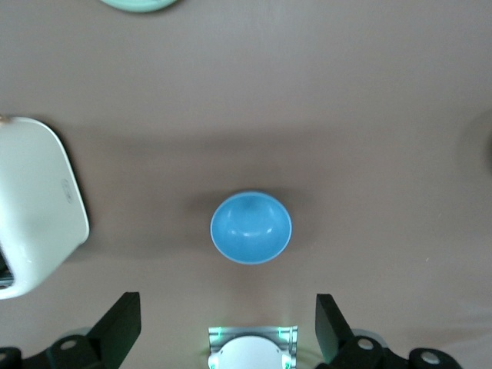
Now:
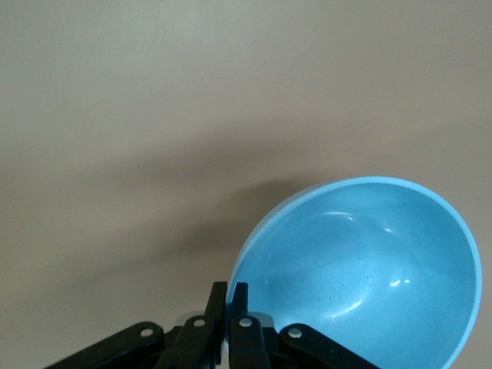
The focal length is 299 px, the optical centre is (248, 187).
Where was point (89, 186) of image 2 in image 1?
[174, 163]
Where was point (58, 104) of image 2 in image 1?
[172, 124]
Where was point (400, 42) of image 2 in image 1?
[338, 134]
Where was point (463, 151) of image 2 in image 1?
[364, 193]
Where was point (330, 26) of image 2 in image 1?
[305, 119]
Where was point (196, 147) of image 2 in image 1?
[228, 158]
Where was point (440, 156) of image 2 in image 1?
[350, 193]
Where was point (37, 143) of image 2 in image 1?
[157, 138]
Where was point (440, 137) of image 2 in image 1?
[352, 183]
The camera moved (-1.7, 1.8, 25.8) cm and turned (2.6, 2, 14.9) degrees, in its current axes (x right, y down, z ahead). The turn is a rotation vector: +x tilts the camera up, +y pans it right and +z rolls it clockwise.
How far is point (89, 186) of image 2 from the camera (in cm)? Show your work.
In image 1: (174, 163)
Lens distortion: small
Without the rotation = (174, 163) rotated by (-2.6, -2, -14.9) degrees = (161, 198)
Parallax in x = 161 − 89 = 72 px
Pixels from centre = 161 − 248 = -87 px
Depth = (focal length × move right − pixels from centre × move ahead) ÷ parallax = (299 × (-1.7) − (-87) × 25.8) ÷ 72 = (-508.3 − (-2244.6)) ÷ 72 = 1736.3 ÷ 72 = 24.1 cm
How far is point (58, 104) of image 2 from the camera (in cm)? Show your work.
In image 1: (172, 124)
Lens distortion: small
Without the rotation = (172, 124) rotated by (-2.6, -2, -14.9) degrees = (149, 160)
Parallax in x = 149 − 58 = 91 px
Pixels from centre = 149 − 248 = -99 px
Depth = (focal length × move right − pixels from centre × move ahead) ÷ parallax = (299 × (-1.7) − (-99) × 25.8) ÷ 91 = (-508.3 − (-2554.2)) ÷ 91 = 2045.9 ÷ 91 = 22.5 cm
